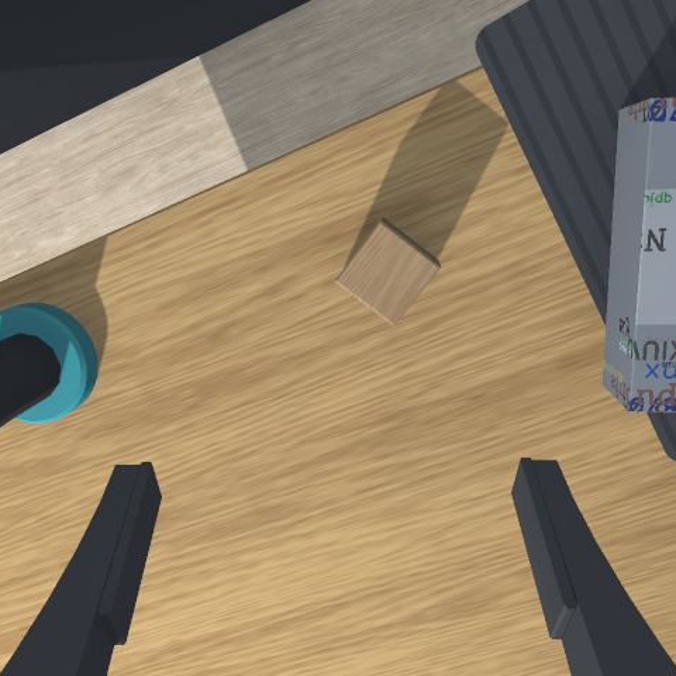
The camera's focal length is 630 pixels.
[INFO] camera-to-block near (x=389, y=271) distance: 393 millimetres.
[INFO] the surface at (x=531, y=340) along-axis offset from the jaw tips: 254 millimetres.
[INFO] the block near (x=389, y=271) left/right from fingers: 35 millimetres right.
